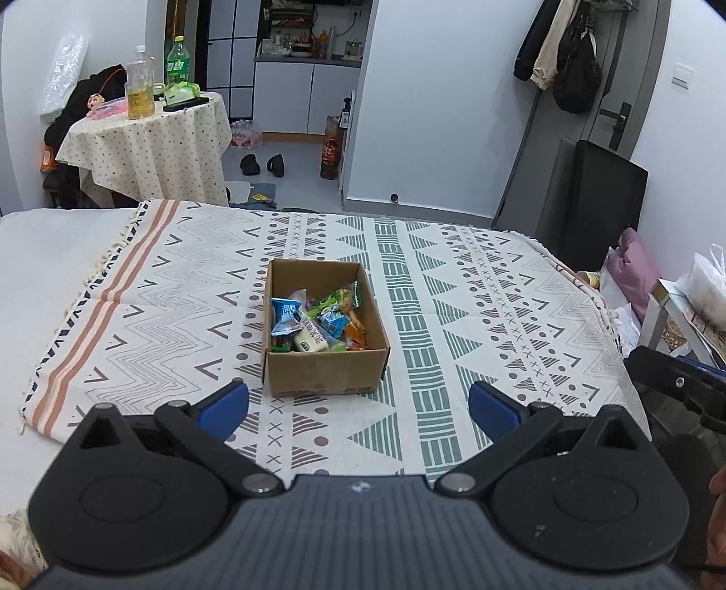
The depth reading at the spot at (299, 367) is 0.390 m.
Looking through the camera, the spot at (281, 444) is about 0.386 m away.
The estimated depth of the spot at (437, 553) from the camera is 0.041 m.
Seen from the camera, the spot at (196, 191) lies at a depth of 0.908 m.
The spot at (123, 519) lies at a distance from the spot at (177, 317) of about 0.549 m.
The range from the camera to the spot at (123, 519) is 0.040 m.
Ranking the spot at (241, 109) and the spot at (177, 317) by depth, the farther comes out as the spot at (241, 109).
